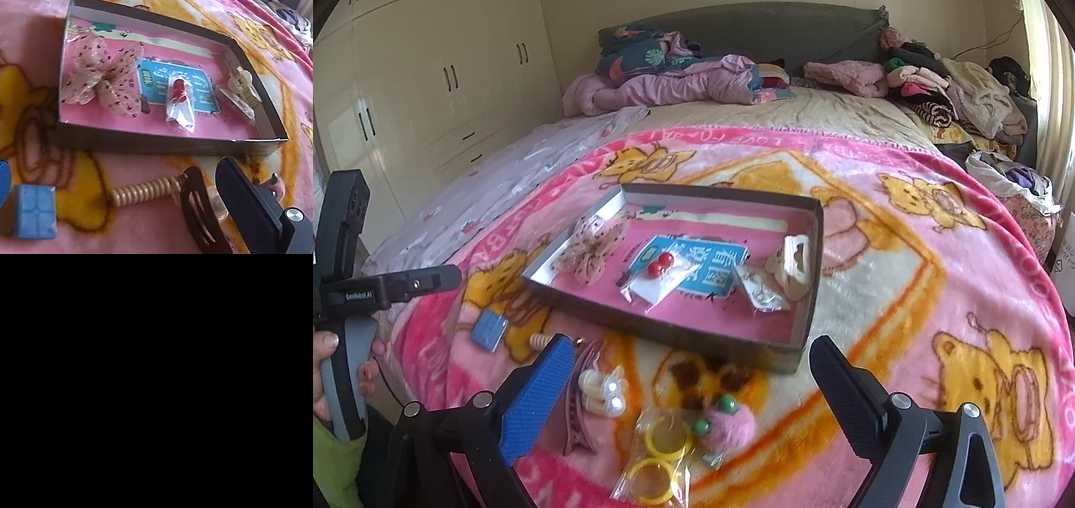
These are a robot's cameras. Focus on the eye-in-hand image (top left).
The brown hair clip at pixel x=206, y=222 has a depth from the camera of 226 millimeters.
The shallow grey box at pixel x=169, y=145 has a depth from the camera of 249 millimeters.
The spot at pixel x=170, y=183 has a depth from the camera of 233 millimeters.
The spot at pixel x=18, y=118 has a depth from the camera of 215 millimeters.
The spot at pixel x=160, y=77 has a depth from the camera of 331 millimeters.
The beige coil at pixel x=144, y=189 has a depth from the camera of 223 millimeters.
